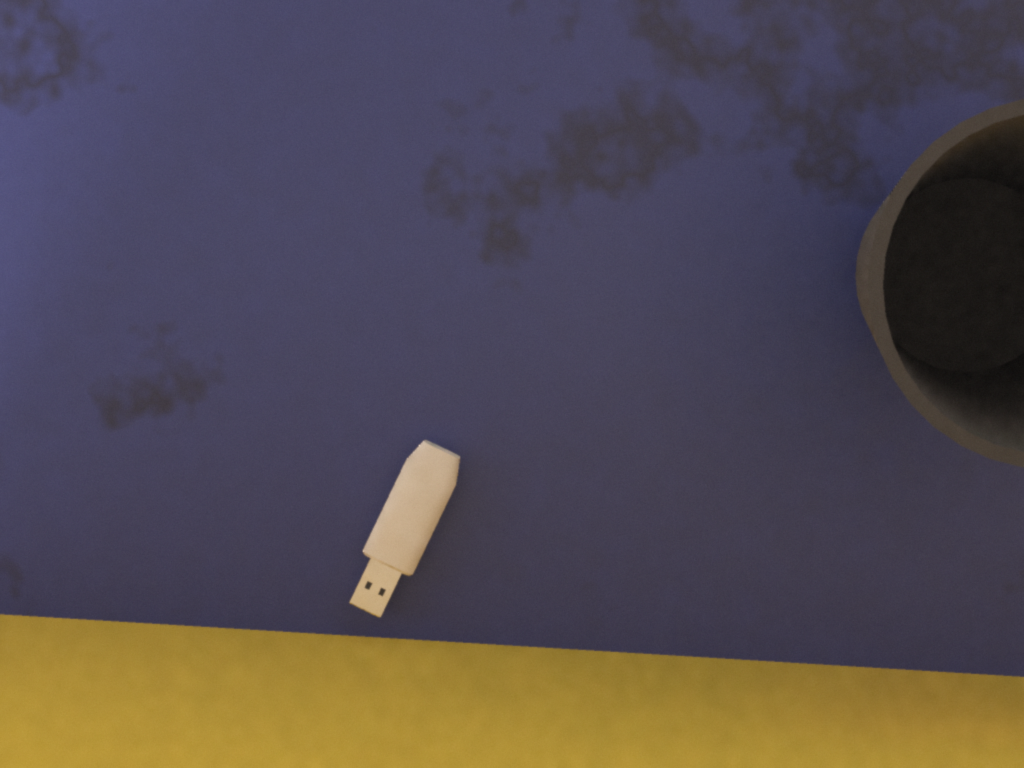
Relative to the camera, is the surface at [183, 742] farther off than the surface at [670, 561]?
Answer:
no
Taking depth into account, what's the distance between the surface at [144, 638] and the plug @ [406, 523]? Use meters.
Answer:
0.066 meters
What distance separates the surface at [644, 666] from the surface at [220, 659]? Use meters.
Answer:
0.099 meters
